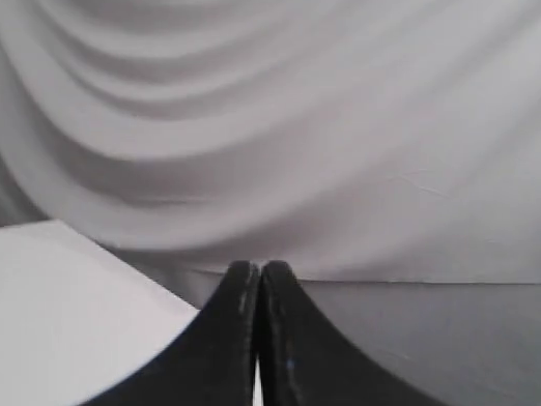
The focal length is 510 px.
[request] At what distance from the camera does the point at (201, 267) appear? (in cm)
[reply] 119 cm
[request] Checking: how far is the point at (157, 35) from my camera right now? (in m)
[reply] 1.08 m
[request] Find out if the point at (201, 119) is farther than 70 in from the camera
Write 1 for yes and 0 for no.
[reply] 0
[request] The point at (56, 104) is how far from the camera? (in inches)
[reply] 49 in
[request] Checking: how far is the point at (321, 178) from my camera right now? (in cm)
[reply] 101 cm
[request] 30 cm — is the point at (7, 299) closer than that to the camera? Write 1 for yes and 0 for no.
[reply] 0
